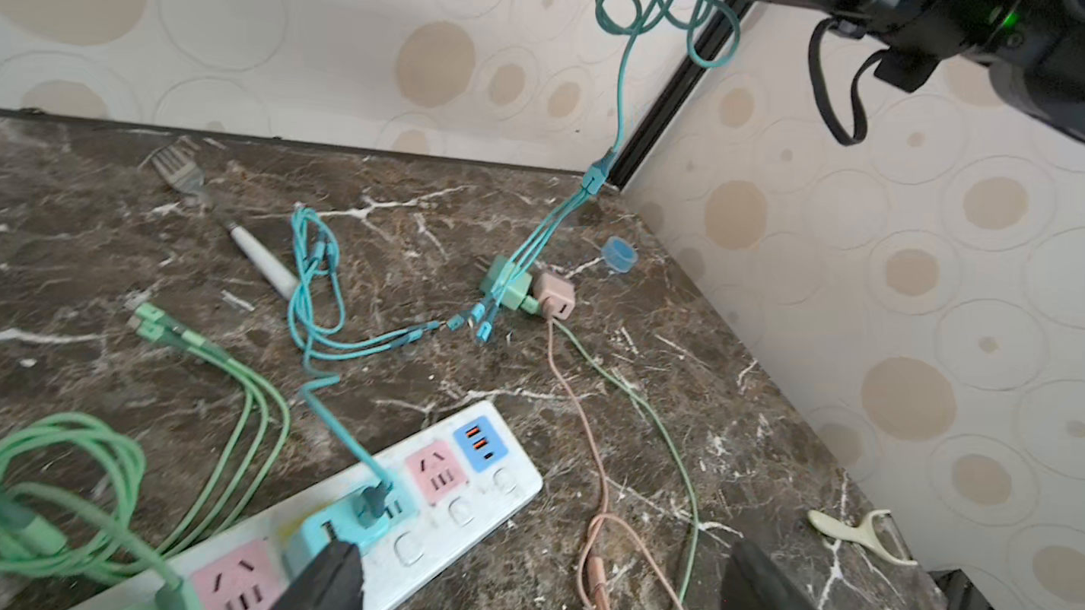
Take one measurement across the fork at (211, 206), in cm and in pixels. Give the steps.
True size ≈ 17.1 cm
Endpoints: (164, 147), (287, 300)
Apparent size = √((287 − 164)² + (300 − 147)²) = 196 px
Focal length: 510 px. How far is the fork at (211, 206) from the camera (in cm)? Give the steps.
Distance = focal length × true size ÷ apparent size = 510 × 17.1 ÷ 196 = 44.5 cm
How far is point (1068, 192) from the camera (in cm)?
56.0
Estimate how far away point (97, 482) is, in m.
0.277
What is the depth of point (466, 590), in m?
0.335
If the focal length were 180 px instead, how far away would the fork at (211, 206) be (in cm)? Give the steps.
Distance = focal length × true size ÷ apparent size = 180 × 17.1 ÷ 196 = 15.7 cm
